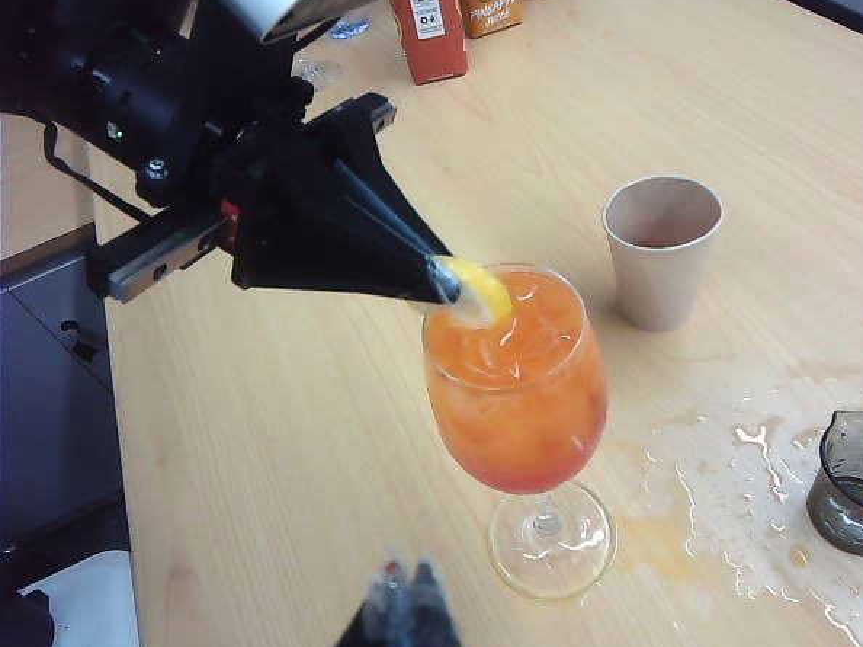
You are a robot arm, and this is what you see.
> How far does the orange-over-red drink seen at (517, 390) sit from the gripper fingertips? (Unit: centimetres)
Around 14.5 cm, I'd say.
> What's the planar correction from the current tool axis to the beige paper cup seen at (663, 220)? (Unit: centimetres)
Move 13.7 cm to the right and 10.8 cm down.
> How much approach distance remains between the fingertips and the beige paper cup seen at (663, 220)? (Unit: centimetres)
Looks like 38.2 cm.
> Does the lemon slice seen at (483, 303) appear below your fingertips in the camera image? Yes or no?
No.
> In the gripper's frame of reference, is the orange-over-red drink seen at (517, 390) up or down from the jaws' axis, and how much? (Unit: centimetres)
The gripper should go 6.5 cm down.
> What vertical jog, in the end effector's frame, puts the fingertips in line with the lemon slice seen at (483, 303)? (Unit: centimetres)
The TCP, moving up or down in the gripper frame to center on the lemon slice seen at (483, 303), needs to go 4.9 cm down.
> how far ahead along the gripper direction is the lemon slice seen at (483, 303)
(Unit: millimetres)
160 mm or so.
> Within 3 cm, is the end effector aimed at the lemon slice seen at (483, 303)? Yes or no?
No.
